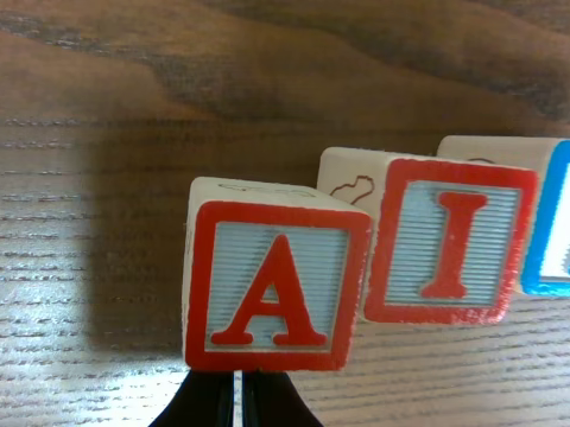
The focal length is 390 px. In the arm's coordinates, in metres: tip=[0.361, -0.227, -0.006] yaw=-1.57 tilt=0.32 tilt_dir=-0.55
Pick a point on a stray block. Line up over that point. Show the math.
Stray block: pixel (567, 266)
Spot straight below the gripper: (230, 344)
Offset right in the image: about 0.058 m
Offset up in the image: about 0.029 m
Image right, in the arm's axes = (cos(yaw), sin(yaw)) = (cos(-1.57), sin(-1.57)) = (0.001, -1.000)
Image up, in the arm's axes = (-sin(yaw), cos(yaw)) = (1.000, 0.001)
Move = offset right * image right + offset up * image up = 0.058 * (0.001, -1.000) + 0.029 * (1.000, 0.001) = (0.029, -0.058) m
Target = tip + move = (0.361, -0.227) + (0.029, -0.058) = (0.390, -0.285) m
Length of the move = sqrt(0.029^2 + (-0.058)^2) = 0.065 m
Lined up before moving (within 0.02 m)? 0.065 >= 0.02, so no
